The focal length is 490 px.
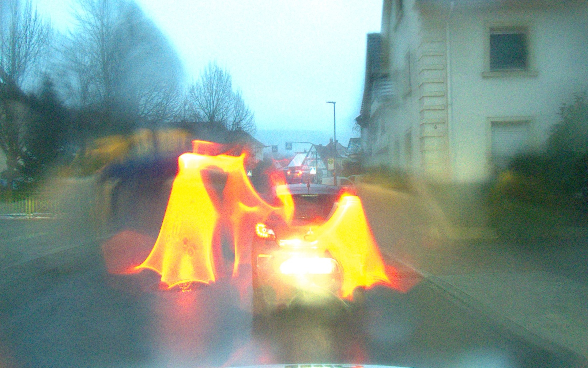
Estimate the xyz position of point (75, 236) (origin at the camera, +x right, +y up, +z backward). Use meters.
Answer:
(-6.26, -1.47, -13.87)

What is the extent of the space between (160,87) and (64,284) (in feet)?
62.5

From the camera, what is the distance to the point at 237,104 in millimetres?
44944

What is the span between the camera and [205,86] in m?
43.6

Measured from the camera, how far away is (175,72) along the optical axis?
1279 inches

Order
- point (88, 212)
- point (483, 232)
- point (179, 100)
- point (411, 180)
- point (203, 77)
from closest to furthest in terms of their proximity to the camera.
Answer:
1. point (483, 232)
2. point (411, 180)
3. point (88, 212)
4. point (179, 100)
5. point (203, 77)

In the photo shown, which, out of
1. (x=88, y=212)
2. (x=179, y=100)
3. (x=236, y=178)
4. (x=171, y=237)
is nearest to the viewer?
(x=171, y=237)

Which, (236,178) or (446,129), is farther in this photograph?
(236,178)

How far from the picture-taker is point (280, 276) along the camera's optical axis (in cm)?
628

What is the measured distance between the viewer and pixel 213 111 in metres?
45.8

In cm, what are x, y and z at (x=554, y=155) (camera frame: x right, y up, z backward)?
(645, 60, -1247)

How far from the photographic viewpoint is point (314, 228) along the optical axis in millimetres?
6380

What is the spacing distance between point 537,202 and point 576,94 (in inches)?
149

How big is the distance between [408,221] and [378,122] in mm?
13078

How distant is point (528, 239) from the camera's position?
1217 cm

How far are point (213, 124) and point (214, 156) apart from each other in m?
2.80

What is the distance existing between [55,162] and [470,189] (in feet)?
86.3

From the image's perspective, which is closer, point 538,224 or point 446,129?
point 538,224

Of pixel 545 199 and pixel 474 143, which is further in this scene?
pixel 474 143

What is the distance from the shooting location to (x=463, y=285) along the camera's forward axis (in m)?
7.18

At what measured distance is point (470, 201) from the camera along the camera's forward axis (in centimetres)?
1254

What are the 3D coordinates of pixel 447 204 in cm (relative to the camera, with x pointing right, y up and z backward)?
(376, -56, -1250)

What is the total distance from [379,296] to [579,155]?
8407 millimetres
